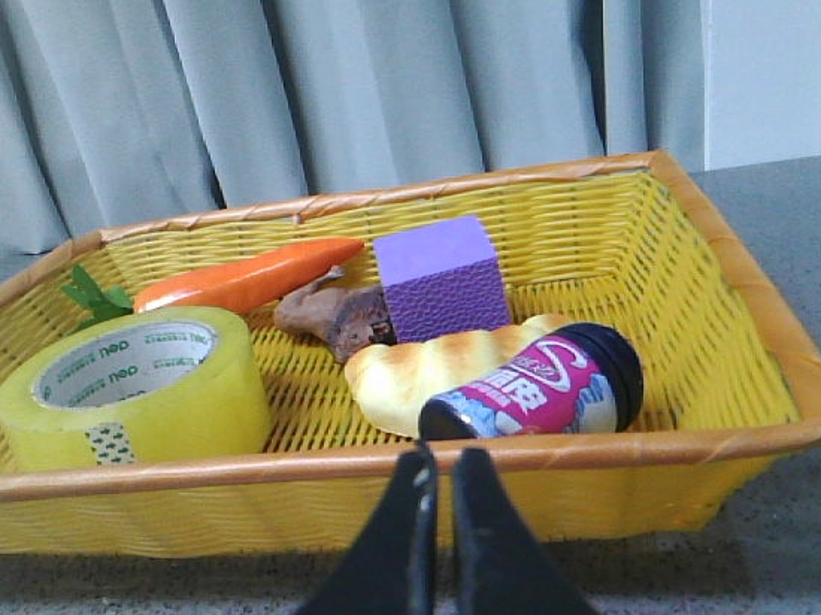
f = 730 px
Which is closer to the gripper's fingertips, the purple block at (436, 275) or the yellow basket at (788, 361)? -> The yellow basket.
Which object is closer to the gripper's fingertips, the orange toy carrot or the pale yellow croissant-shaped toy? -> The pale yellow croissant-shaped toy.
Which 3D move takes the pale yellow croissant-shaped toy at (430, 372) to the dark-capped bottle at (538, 385), stated as camera left/right, up/down and forward/back distances? -> Right: 4.0 centimetres; down: 0.1 centimetres; back: 4.5 centimetres.
